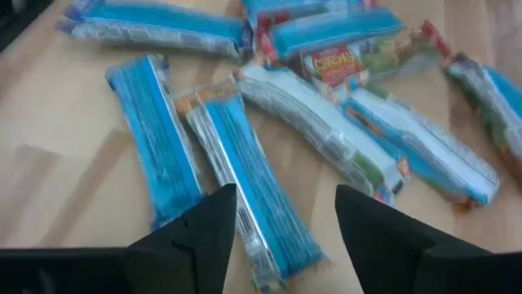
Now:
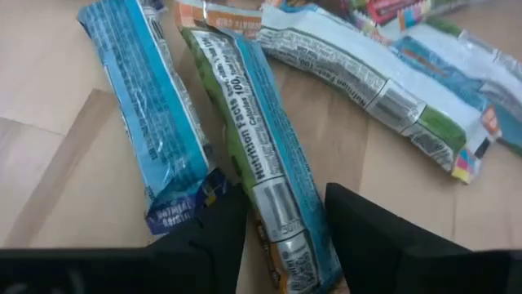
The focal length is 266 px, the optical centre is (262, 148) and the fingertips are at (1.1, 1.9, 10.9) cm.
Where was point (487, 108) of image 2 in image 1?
[401, 158]
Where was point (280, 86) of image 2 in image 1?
[258, 125]
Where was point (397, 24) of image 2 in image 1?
[344, 87]
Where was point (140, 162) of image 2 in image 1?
[149, 185]
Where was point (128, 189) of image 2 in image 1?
[138, 205]
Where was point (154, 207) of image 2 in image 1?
[158, 218]
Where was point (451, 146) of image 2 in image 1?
[372, 182]
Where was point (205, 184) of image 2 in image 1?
[196, 203]
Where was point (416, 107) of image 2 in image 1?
[349, 150]
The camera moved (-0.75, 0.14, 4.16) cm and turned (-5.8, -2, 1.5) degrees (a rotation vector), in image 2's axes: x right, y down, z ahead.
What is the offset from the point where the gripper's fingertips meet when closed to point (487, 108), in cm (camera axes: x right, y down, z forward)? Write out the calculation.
Same point in image 1: (401, 158)
Lens distortion: small
Corrected for the turn = (401, 158) rotated by (5.8, 2, -1.5) degrees = (413, 127)
Parallax in x = 413 - 487 = -74 px
Pixels from centre = 413 - 262 = 151 px
Depth = (focal length × move right - pixels from centre × move ahead) / parallax = (266 × (-0.75) - 151 × 4.16) / (-74) = (-199.5 - 628.16) / (-74) = -827.66 / (-74) = 11.2 cm
Right of the camera = (x - centre x) × depth / focal length = (487 - 262) × 11.2 / 266 = 9.5 cm
Down from the camera = (y - centre y) × depth / focal length = (108 - 148) × 11.2 / 266 = -1.7 cm
From the fingertips = (right, down, depth) - fingertips = (9.5, -1.7, 11.2) - (1.1, 1.9, 10.9) = (8.4, -3.6, 0.3) cm
If I closed now, would that point be between the fingertips? no
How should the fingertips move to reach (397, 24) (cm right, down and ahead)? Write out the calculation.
Same point in image 1: (344, 87)
Lens distortion: small
Corrected for the turn = (344, 87) rotated by (5.8, 2, -1.5) degrees = (355, 55)
Parallax in x = 355 - 397 = -42 px
Pixels from centre = 355 - 262 = 93 px
Depth = (focal length × move right - pixels from centre × move ahead) / parallax = (266 × (-0.75) - 93 × 4.16) / (-42) = (-199.5 - 386.88) / (-42) = -586.38 / (-42) = 14.0 cm
Right of the camera = (x - centre x) × depth / focal length = (397 - 262) × 14.0 / 266 = 7.1 cm
Down from the camera = (y - centre y) × depth / focal length = (24 - 148) × 14.0 / 266 = -6.5 cm
From the fingertips = (right, down, depth) - fingertips = (7.1, -6.5, 14.0) - (1.1, 1.9, 10.9) = (6.0, -8.4, 3.1) cm
If I closed now, would that point be between the fingertips? no
